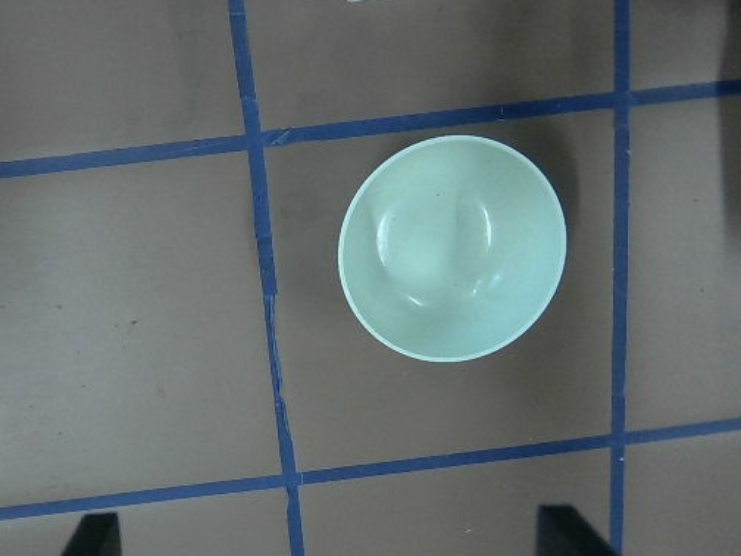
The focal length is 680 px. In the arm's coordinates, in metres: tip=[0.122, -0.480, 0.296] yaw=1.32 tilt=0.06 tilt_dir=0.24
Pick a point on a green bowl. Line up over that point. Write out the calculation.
Green bowl: pixel (452, 237)
Where the gripper would land: (279, 290)
Error right in the picture ≈ 0.114 m
Error up in the picture ≈ 0.033 m
Picture right, in the arm's axes = (cos(yaw), sin(yaw)) = (cos(1.32), sin(1.32)) = (0.248, 0.969)
Picture up, in the arm's axes = (-sin(yaw), cos(yaw)) = (-0.969, 0.248)
Move = error right × picture right + error up × picture up = 0.114 × (0.248, 0.969) + 0.033 × (-0.969, 0.248) = (-0.004, 0.119) m
Goal = tip + move = (0.122, -0.480) + (-0.004, 0.119) = (0.118, -0.361) m
Length of the move = √((-0.004)² + 0.119²) = 0.119 m
Lined up before moving (within 0.02 m)? 0.119 ≥ 0.02, so no
